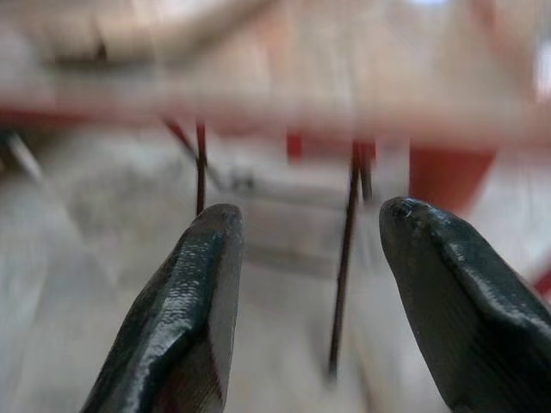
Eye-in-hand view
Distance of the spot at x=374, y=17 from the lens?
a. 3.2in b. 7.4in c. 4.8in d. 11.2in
d.
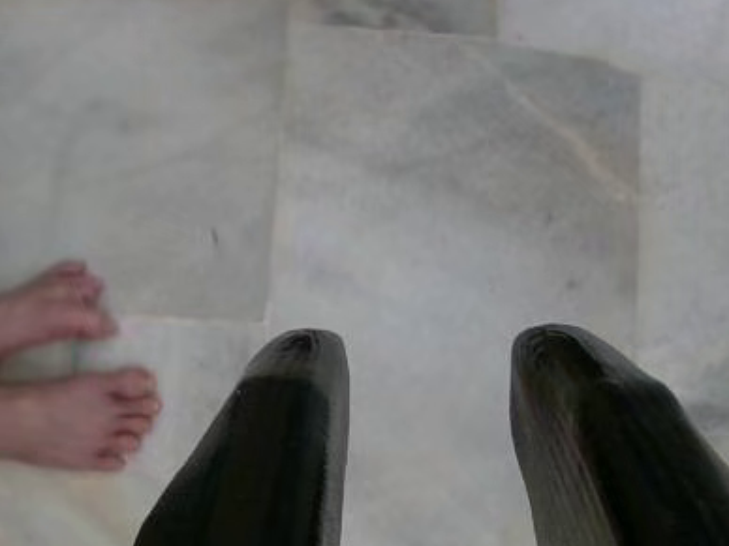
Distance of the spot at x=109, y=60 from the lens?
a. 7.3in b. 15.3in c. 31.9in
c.
